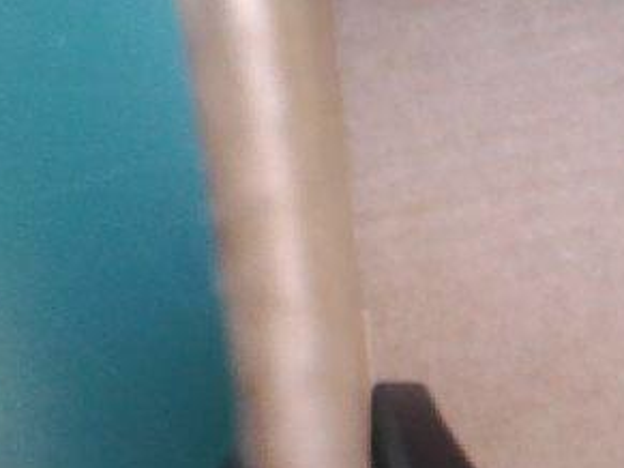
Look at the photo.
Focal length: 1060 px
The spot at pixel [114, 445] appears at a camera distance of 24 centimetres.
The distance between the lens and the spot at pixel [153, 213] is 23 centimetres.
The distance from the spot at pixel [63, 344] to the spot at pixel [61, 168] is 4 centimetres.
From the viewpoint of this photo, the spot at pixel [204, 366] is 23 centimetres away.
